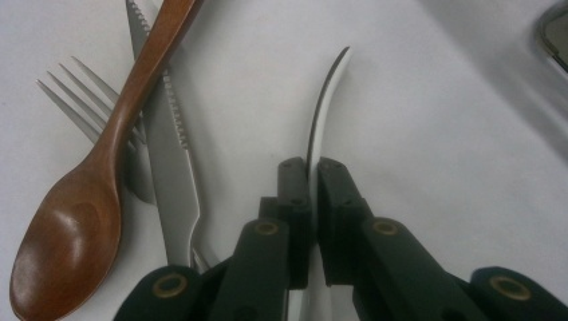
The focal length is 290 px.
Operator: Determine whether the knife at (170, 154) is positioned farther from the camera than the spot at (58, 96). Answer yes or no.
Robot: No.
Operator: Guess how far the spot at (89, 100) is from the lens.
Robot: About 13.4 centimetres.
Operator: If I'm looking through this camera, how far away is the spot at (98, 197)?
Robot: About 11.2 centimetres.
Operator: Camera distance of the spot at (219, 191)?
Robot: About 12.4 centimetres.
